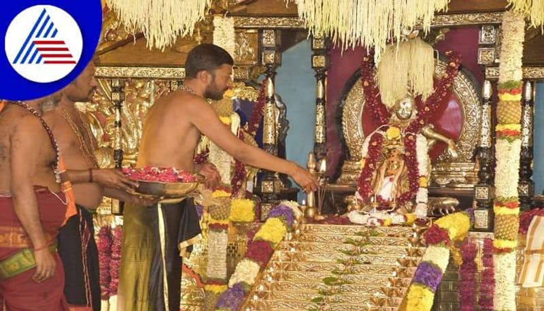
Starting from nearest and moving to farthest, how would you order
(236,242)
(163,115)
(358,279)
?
1. (163,115)
2. (358,279)
3. (236,242)

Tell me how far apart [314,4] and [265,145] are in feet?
13.0

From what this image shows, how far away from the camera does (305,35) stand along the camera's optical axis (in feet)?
67.1

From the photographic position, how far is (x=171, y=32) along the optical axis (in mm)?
15087

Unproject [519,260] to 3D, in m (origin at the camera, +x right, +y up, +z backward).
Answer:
(2.64, -1.12, -16.31)

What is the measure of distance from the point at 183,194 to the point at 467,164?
7881 millimetres

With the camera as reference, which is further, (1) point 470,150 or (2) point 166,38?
(1) point 470,150

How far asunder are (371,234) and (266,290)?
1839 millimetres

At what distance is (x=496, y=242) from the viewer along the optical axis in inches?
610

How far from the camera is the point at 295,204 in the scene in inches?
622

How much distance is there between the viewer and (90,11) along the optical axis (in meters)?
16.1

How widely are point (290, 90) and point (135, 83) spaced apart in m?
2.14

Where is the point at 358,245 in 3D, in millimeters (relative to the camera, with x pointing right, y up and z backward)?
(833, -869, -14773)

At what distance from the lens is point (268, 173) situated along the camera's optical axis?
1899 cm

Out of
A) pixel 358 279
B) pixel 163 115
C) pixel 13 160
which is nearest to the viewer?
pixel 13 160

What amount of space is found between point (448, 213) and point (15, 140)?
940cm

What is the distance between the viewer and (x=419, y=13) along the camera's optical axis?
14371 millimetres

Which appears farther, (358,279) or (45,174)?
(358,279)

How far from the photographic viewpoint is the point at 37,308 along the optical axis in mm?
9164

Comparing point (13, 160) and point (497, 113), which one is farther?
point (497, 113)

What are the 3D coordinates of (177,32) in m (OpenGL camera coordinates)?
(-0.94, 1.23, -15.19)

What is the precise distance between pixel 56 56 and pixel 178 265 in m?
4.07

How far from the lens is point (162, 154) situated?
11.6 m
